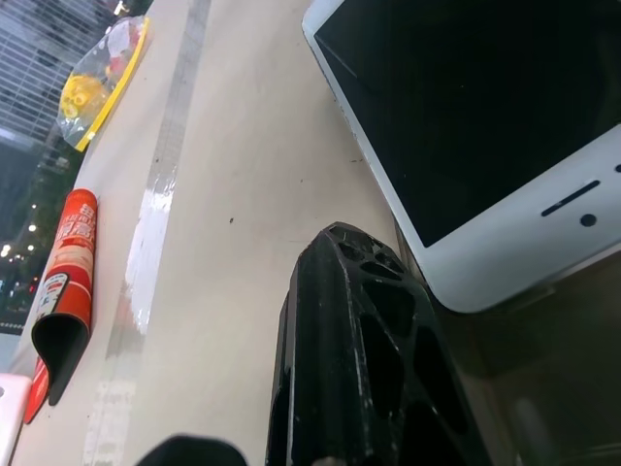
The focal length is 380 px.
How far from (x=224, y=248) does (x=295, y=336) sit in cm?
9.4

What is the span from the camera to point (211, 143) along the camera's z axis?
201 mm

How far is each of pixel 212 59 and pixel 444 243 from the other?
0.746ft

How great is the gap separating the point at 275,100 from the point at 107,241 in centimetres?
18.9

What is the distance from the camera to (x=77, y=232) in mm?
281

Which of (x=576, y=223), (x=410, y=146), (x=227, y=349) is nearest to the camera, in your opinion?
(x=576, y=223)

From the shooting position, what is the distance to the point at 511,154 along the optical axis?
0.232 feet

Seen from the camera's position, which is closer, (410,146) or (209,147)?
(410,146)

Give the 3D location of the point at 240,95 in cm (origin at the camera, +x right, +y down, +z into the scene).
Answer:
(-3.6, -7.2, 19.6)

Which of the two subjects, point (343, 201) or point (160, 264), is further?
point (160, 264)

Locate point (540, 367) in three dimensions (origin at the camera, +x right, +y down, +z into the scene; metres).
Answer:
(0.043, 0.025, 0.070)

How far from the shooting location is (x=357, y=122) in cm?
10.6

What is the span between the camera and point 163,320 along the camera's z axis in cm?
16.9

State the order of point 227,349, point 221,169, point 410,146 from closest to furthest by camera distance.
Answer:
point 410,146 < point 227,349 < point 221,169

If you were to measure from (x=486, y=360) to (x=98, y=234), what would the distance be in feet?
1.025

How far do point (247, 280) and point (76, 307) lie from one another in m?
0.146

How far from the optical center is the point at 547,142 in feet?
0.219

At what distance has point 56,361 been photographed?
0.241 meters

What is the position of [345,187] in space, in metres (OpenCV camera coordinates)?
(0.011, -0.014, 0.116)

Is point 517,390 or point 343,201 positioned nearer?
point 517,390

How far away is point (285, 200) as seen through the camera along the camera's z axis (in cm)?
13.8

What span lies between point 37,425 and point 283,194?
9.76 inches

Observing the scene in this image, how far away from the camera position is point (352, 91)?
10.7 centimetres
